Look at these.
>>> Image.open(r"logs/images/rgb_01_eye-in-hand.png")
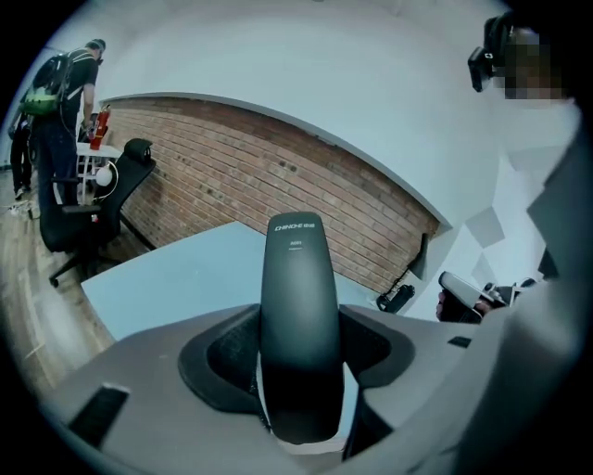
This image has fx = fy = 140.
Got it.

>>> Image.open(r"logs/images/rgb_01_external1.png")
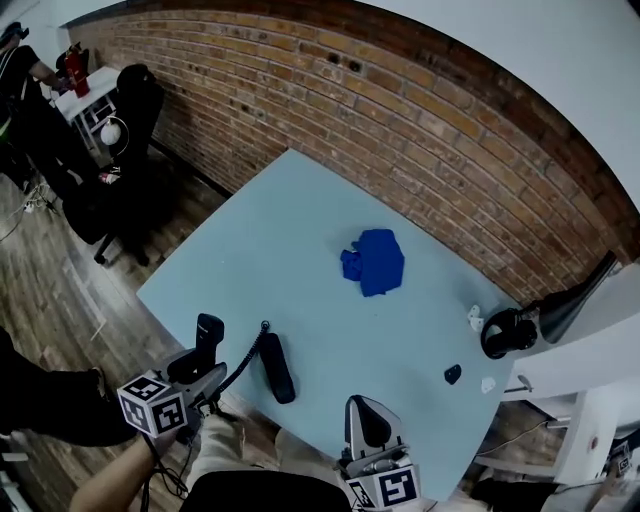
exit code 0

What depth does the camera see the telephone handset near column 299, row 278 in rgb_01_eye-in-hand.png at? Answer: 8.4 cm from the camera.
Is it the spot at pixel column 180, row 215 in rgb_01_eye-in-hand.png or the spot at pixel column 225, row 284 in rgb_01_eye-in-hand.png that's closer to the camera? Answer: The closer one is the spot at pixel column 225, row 284 in rgb_01_eye-in-hand.png.
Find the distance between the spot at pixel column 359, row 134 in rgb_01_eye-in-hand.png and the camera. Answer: Approximately 56.9 cm.
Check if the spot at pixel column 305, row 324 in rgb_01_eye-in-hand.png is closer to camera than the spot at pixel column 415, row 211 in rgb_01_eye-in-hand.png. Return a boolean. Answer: True
